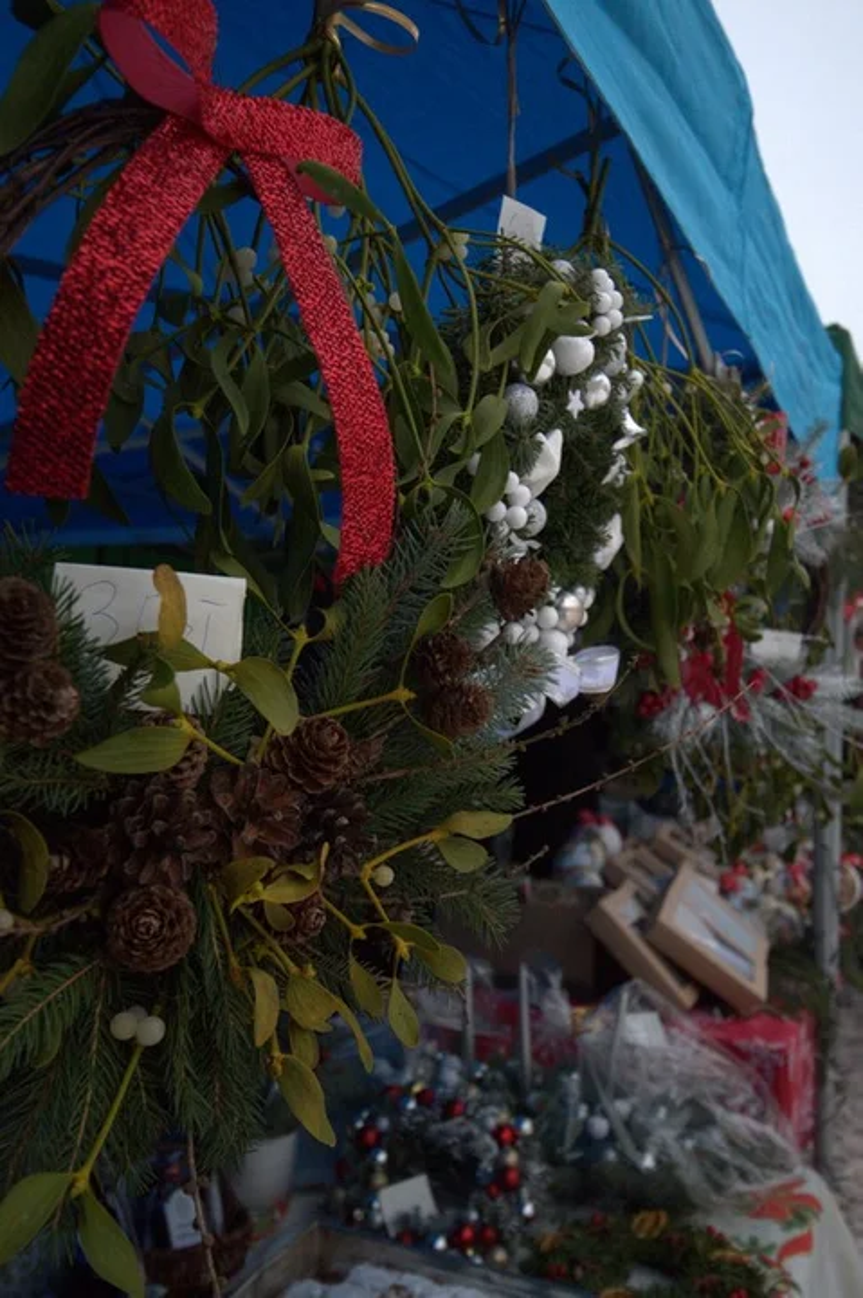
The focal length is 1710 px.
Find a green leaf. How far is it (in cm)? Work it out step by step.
Pixel: (422, 323)
Edge pixels: (393, 249), (453, 393)
Apparent size = sqrt((453 - 393)^2 + (393 - 249)^2) = 156 px
True size: about 6.5 cm
Distance = focal length * true size / apparent size = 1710 * 6.5 / 156 = 71.2 cm
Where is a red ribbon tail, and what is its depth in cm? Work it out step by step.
Pixel: (336, 370)
Edge pixels: (278, 161), (382, 557)
Apparent size = sqrt((382 - 278)^2 + (557 - 161)^2) = 409 px
True size: about 16.7 cm
Distance = focal length * true size / apparent size = 1710 * 16.7 / 409 = 69.8 cm
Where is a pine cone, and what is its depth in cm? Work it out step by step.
Pixel: (163, 833)
Edge pixels: (110, 822), (229, 848)
Apparent size = sqrt((229 - 110)^2 + (848 - 822)^2) = 122 px
True size: about 4.6 cm
Distance = focal length * true size / apparent size = 1710 * 4.6 / 122 = 64.5 cm
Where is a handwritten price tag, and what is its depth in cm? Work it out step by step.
Pixel: (139, 612)
Edge pixels: (56, 577), (242, 637)
Apparent size = sqrt((242 - 56)^2 + (637 - 577)^2) = 195 px
True size: about 7.7 cm
Distance = focal length * true size / apparent size = 1710 * 7.7 / 195 = 67.5 cm
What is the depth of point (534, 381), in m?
0.887
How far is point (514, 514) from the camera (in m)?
0.852
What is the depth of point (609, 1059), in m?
1.938
